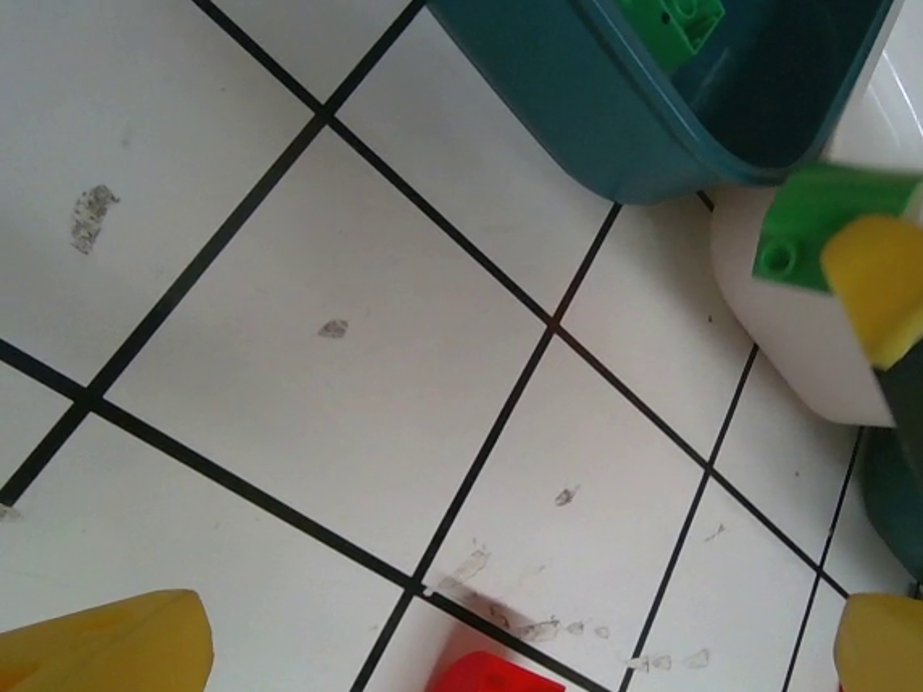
**Suppose the image is mirrored across its vertical midline. Is the held green lego near column 815, row 218 then right or left of centre?**
left

**If the image were flipped top to bottom before planning, on which side, right or left, would the held green lego near column 815, row 218 appear?**
right

